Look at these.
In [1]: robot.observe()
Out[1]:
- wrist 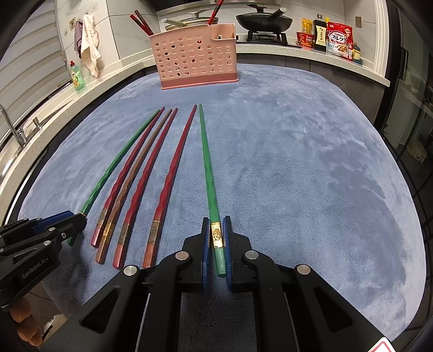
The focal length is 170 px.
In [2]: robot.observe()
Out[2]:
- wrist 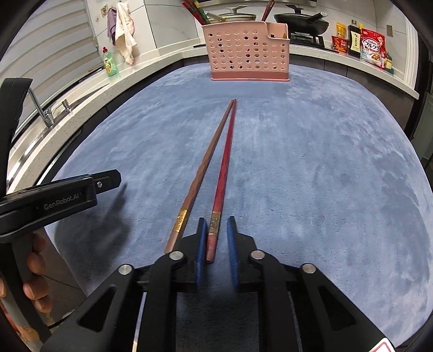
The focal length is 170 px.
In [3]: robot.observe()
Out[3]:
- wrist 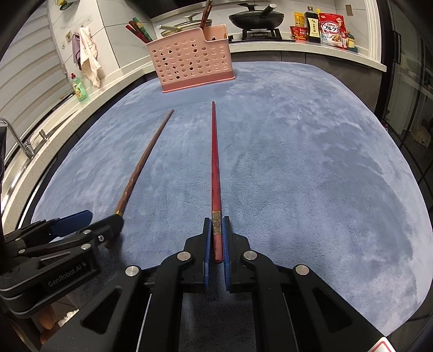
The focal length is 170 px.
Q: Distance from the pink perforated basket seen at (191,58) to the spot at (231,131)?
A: 0.245 metres
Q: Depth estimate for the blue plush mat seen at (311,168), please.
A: 0.143 metres
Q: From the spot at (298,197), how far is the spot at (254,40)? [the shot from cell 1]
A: 0.905 metres
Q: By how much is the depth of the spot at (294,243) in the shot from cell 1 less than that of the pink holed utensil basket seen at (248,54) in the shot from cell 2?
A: 0.171 metres
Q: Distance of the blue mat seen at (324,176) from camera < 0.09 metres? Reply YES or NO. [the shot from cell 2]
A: NO
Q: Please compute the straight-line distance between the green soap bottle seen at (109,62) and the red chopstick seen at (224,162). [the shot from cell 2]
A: 1.114 metres
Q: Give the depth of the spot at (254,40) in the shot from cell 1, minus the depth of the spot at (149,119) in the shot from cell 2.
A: 0.368 metres
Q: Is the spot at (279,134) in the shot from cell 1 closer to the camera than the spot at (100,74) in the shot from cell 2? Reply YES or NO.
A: YES
